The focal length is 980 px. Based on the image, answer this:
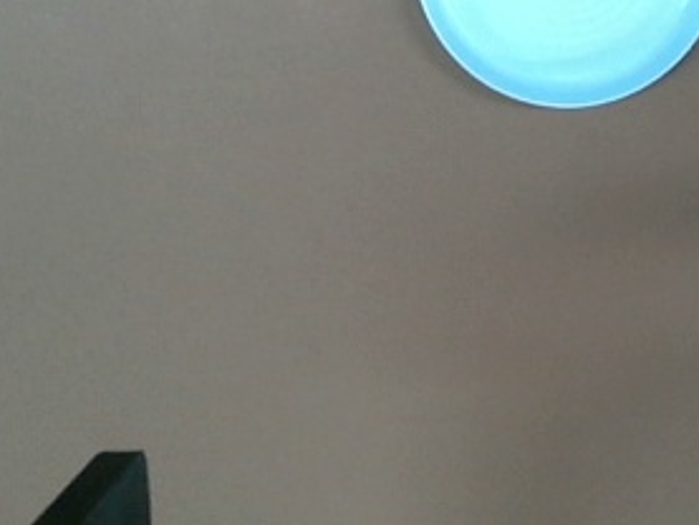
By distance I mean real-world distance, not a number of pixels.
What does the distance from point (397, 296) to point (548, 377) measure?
11.4 cm

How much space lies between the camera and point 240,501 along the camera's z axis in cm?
70.3

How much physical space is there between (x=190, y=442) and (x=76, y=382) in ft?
0.277

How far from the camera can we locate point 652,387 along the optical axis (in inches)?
25.32

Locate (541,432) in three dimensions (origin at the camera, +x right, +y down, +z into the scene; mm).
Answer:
(129, 113, 662)

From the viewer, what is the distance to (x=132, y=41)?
24.26 inches

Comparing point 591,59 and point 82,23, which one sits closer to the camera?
point 591,59

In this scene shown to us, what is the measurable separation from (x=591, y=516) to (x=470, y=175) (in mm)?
253

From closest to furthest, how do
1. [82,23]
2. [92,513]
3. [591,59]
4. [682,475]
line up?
[92,513], [591,59], [82,23], [682,475]

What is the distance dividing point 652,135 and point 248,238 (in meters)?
0.266

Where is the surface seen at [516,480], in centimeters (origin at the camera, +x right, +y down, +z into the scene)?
(11.4, 14.7, 67.5)

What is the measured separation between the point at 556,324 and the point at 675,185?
11.9 centimetres

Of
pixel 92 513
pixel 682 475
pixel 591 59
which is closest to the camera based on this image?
pixel 92 513

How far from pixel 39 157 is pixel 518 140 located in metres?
0.302

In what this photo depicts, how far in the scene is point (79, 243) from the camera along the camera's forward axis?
26.01 inches

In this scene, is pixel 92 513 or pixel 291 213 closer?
pixel 92 513

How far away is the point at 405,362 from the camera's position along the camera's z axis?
0.659 meters

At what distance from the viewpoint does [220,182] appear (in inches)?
25.08

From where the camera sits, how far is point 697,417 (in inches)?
25.43

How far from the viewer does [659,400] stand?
64.5 cm

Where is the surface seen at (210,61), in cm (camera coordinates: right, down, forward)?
(-8.5, -12.5, 61.4)

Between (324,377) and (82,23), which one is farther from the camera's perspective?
(324,377)

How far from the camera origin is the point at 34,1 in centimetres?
61.6
